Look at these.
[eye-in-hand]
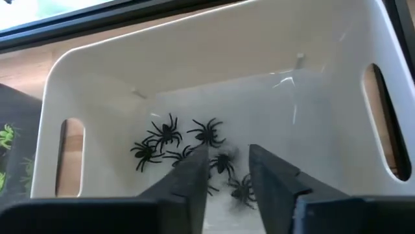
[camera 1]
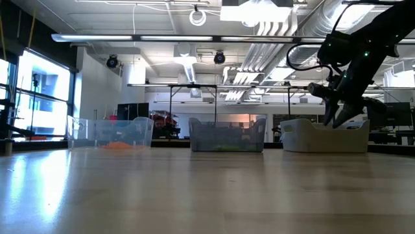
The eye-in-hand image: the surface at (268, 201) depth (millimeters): 79
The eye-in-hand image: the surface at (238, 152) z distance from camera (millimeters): 173
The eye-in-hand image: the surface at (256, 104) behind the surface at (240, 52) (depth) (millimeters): 27
